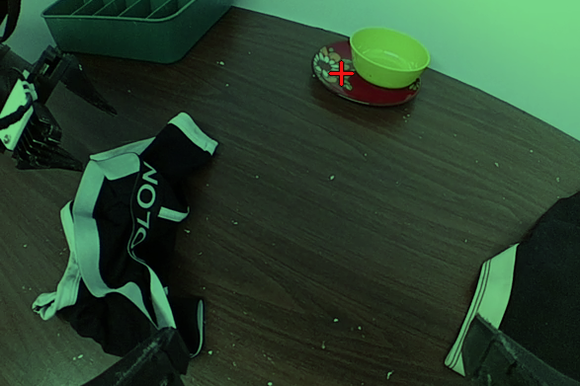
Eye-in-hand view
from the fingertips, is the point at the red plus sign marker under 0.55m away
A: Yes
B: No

A

